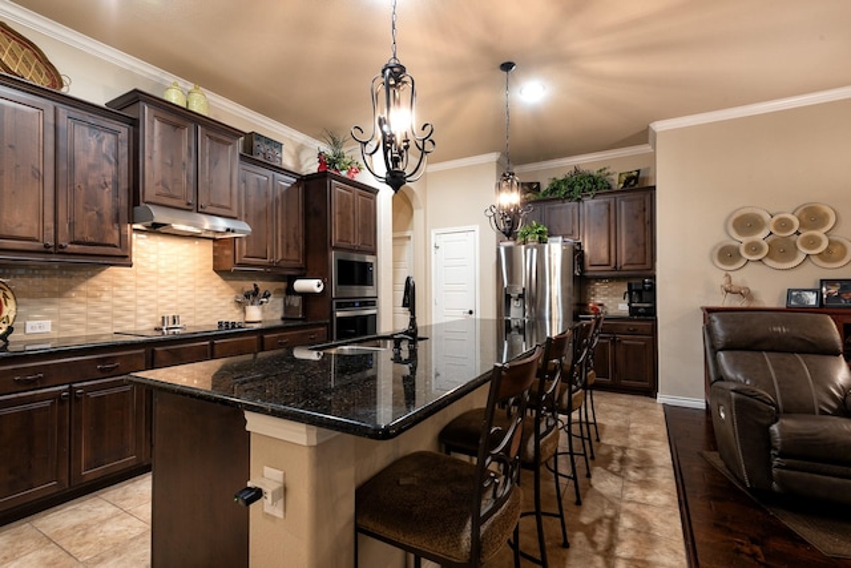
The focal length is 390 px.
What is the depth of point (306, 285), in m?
3.99
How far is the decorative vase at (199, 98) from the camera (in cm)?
316.2
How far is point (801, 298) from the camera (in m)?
3.71
